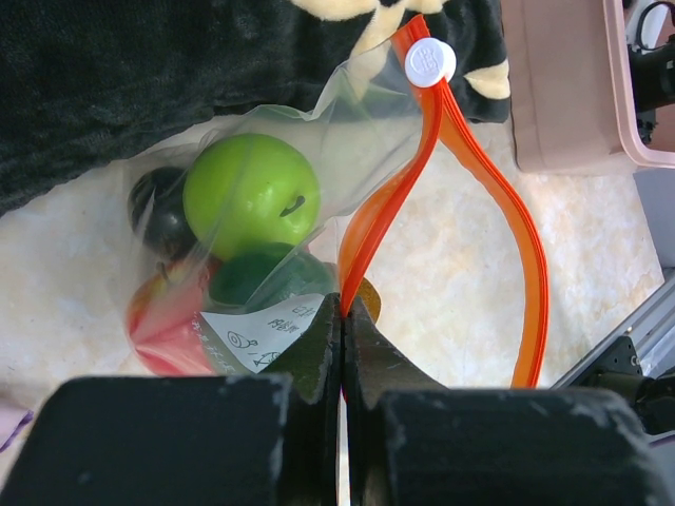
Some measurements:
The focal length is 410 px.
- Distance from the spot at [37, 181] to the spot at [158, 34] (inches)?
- 4.4 inches
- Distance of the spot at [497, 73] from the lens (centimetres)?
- 37.2 centimetres
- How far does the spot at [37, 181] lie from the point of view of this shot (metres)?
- 0.226 metres
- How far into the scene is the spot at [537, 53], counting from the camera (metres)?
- 0.457 metres
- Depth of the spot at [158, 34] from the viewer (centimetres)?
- 18.7 centimetres
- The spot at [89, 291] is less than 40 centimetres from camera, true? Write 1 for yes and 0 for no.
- 1
